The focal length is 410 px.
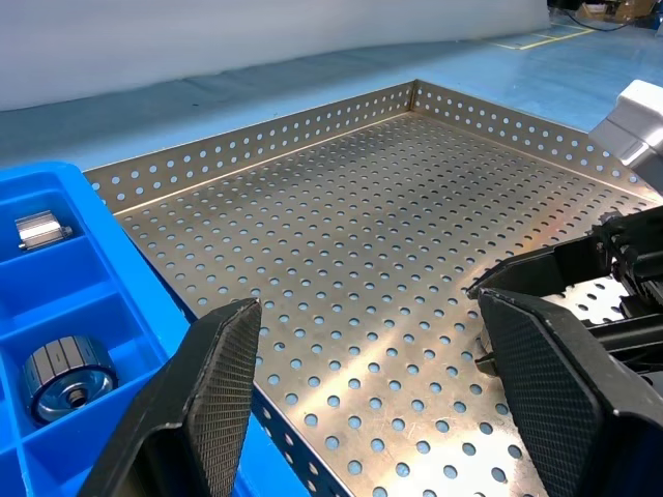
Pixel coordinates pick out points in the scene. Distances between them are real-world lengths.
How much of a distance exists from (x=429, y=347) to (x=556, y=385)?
16.4 cm

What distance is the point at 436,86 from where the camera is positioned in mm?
495

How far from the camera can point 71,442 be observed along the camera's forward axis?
0.505 ft

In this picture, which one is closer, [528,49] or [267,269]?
[267,269]

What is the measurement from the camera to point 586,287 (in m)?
0.27

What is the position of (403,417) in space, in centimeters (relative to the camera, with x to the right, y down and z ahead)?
(3.4, 8.1, 19.7)

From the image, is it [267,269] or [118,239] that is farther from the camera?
[267,269]

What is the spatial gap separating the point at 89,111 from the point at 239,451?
1.729ft

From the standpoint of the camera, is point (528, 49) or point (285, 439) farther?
point (528, 49)

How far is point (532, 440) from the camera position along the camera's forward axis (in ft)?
0.27

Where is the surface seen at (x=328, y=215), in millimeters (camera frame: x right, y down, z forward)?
(-3, -30, 336)

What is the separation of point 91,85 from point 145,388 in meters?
0.59

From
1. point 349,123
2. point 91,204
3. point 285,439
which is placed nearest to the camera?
point 285,439

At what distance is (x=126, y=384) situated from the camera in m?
0.16

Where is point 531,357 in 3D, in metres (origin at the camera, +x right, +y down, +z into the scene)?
(0.040, 0.021, 0.081)

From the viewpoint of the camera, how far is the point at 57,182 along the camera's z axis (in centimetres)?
25.6

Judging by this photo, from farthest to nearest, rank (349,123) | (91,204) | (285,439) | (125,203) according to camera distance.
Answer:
(349,123)
(125,203)
(91,204)
(285,439)

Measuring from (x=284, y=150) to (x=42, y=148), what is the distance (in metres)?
0.25

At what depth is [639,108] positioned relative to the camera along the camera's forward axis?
0.16m

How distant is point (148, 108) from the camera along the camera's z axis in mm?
500

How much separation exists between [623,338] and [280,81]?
0.56 m

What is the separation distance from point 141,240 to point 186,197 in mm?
68

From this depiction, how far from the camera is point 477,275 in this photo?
0.927 ft
